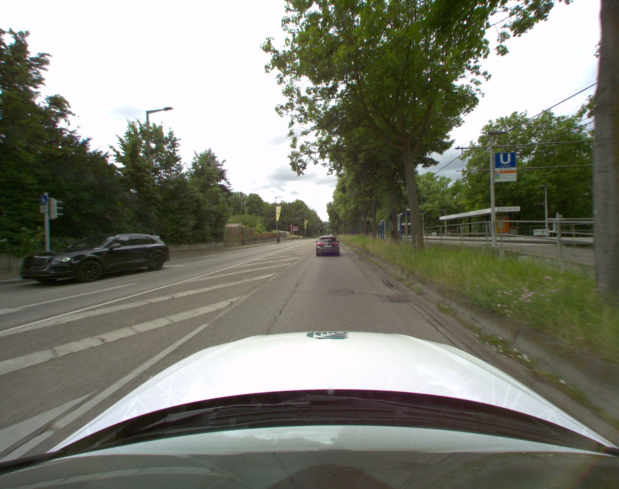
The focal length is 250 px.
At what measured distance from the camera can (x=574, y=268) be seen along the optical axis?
150 inches

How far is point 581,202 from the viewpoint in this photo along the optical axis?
26.2 meters

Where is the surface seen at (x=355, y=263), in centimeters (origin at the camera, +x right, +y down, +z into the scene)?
(253, 100, 1358)

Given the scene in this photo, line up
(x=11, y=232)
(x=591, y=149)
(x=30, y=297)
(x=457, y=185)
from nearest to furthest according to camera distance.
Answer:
(x=591, y=149) < (x=30, y=297) < (x=11, y=232) < (x=457, y=185)

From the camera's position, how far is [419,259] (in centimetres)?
713

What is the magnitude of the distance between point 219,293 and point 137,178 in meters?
17.7

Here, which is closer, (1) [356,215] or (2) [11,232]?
(2) [11,232]

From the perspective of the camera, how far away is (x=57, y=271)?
9.23 meters

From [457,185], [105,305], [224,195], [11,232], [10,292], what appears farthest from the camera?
[457,185]

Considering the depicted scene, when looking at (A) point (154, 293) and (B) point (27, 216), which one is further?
(B) point (27, 216)

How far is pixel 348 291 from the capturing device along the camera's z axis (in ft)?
22.4

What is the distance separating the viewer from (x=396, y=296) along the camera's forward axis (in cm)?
637

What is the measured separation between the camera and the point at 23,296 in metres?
7.12

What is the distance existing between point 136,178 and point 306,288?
17621 millimetres

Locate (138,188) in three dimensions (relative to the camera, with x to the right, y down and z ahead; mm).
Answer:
(-11922, -3934, 18425)

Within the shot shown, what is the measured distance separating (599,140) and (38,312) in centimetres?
1004

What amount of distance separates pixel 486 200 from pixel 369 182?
19.0 metres

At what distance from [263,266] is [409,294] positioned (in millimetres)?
7966

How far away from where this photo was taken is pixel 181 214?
23385 millimetres

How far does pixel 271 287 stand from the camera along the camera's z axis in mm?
7347

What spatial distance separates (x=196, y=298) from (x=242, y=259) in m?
10.9

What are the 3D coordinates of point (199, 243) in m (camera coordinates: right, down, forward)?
(-11.39, -0.10, 27.22)

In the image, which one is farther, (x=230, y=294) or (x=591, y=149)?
(x=230, y=294)
